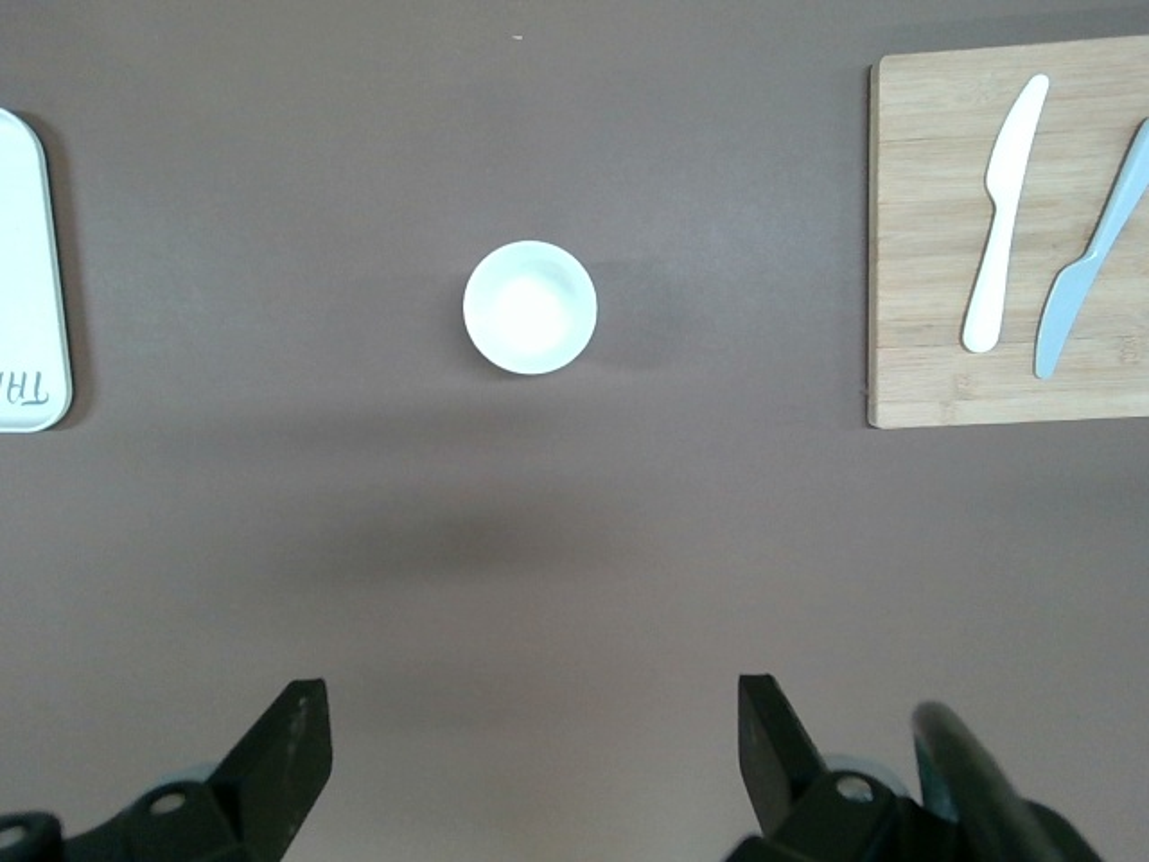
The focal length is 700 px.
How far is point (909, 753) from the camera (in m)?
0.523
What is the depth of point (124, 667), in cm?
53.1
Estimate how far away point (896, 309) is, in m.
0.459
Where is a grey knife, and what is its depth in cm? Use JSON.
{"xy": [1092, 255], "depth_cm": 44.8}
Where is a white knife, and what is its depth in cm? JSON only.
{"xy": [1004, 216], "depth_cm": 44.6}
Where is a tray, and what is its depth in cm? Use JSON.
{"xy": [33, 270], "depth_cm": 48.1}
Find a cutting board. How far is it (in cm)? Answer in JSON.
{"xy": [934, 236], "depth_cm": 45.0}
